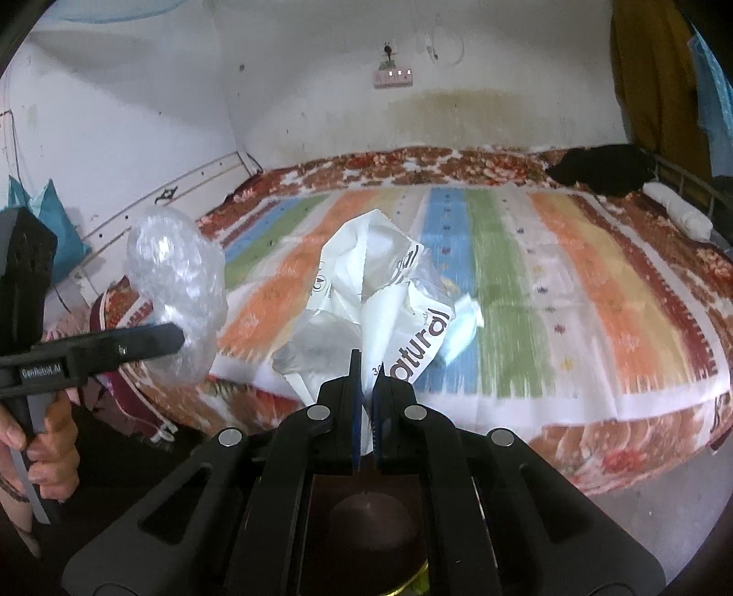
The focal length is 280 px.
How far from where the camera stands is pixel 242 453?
6.0 cm

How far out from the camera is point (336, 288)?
13.4 centimetres

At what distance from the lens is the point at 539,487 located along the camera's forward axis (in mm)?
44

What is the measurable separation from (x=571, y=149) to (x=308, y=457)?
149.2cm

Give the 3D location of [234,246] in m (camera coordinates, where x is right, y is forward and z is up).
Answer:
(-0.411, 0.822, 0.138)

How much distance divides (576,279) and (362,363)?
1.721 ft

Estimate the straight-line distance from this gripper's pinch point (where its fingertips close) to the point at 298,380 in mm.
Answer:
36

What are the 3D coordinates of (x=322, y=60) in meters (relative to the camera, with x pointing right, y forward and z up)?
(-0.206, 1.044, 1.138)

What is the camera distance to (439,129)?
1.131 meters

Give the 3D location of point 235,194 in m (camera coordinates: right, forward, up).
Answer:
(-0.669, 1.307, 0.500)

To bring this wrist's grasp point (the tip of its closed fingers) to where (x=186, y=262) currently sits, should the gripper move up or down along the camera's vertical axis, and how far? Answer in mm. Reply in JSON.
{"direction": "up", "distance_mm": 51}

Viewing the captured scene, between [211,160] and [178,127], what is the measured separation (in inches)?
11.25

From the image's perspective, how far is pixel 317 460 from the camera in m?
0.064

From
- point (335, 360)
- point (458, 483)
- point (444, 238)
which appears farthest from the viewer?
point (444, 238)

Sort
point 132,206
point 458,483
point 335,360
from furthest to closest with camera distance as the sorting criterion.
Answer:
point 132,206 > point 335,360 > point 458,483

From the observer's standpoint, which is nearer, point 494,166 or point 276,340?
point 276,340

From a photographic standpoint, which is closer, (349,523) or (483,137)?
(349,523)

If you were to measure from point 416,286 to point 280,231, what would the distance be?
2.606 ft

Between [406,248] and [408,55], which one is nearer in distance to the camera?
[406,248]

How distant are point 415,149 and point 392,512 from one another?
1355mm

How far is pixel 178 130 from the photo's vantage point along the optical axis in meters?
1.032

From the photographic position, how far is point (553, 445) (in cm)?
24.5

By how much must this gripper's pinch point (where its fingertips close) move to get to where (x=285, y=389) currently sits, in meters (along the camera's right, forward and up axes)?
(-0.109, 0.233, -0.099)

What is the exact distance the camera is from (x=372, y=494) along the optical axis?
1.498 feet

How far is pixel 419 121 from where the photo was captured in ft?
3.725

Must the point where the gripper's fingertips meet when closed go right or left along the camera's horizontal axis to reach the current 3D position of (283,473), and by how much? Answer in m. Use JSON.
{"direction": "left", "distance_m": 0.020}

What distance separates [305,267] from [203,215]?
860 mm
